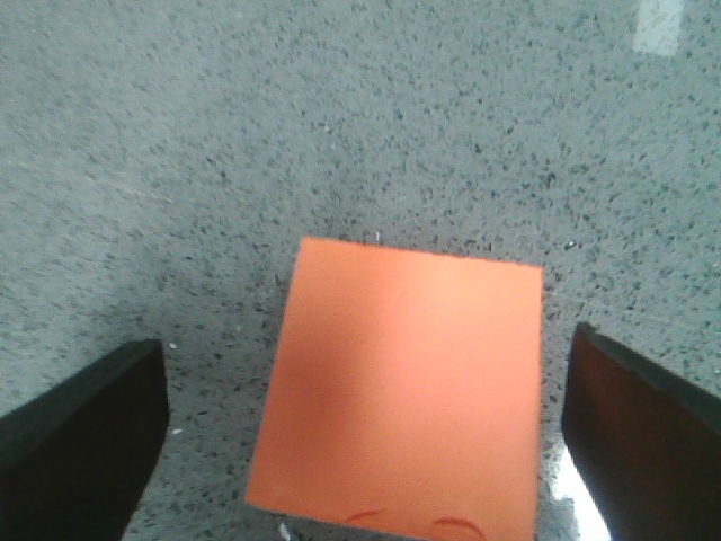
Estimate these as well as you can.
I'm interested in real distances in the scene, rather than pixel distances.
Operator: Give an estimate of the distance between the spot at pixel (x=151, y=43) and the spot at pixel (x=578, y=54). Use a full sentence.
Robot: A string stretched from the spot at pixel (x=151, y=43) to the spot at pixel (x=578, y=54) would measure 177 mm.
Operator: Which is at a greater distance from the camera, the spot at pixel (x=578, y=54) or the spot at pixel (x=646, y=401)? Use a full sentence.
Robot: As for the spot at pixel (x=578, y=54) and the spot at pixel (x=646, y=401), the farther away is the spot at pixel (x=578, y=54).
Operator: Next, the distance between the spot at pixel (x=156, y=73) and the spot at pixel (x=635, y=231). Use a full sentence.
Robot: Measured in 3D, the distance from the spot at pixel (x=156, y=73) to the spot at pixel (x=635, y=231) is 198 mm.
